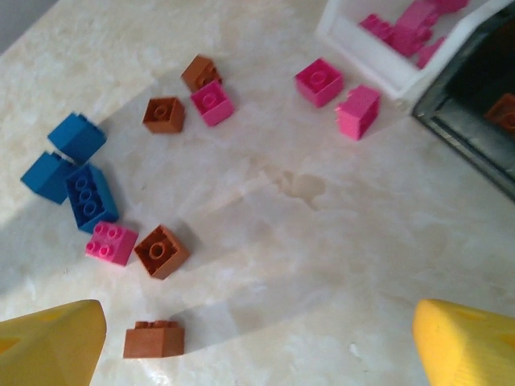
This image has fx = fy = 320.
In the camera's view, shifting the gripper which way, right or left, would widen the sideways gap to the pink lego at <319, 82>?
left
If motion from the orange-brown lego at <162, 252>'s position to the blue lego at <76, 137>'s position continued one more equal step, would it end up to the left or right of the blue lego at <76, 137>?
left
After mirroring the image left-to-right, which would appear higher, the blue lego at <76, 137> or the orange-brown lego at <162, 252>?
the blue lego
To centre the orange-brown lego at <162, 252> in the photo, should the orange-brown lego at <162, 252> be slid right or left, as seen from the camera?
right
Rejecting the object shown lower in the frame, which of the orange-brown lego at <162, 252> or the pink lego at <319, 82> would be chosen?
the pink lego
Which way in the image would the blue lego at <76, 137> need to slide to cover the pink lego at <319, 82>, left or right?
right
